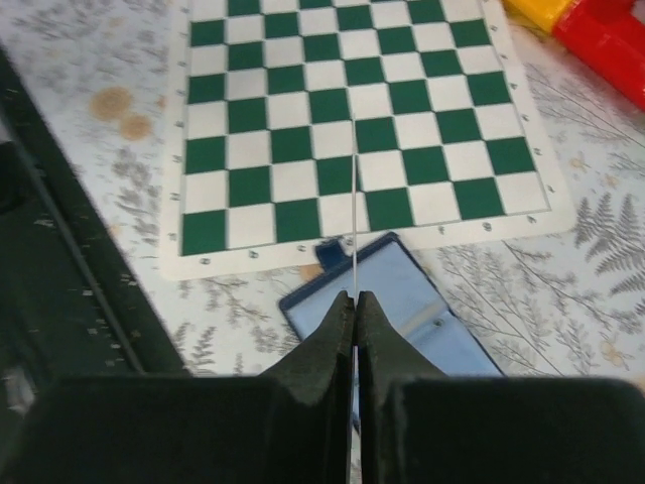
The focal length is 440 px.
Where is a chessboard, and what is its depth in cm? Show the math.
Pixel: (320, 85)
Edges: (165, 139), (548, 139)
Size in the image = 548 - 165 = 383 px
Physical size ≈ 33.5 cm
Distance = focal length * physical size / size in the image = 440 * 33.5 / 383 = 38.5 cm
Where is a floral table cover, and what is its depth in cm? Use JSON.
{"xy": [635, 299], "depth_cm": 32.3}
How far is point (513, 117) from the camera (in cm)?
38.9
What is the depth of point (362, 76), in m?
0.408
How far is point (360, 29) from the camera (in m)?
0.432
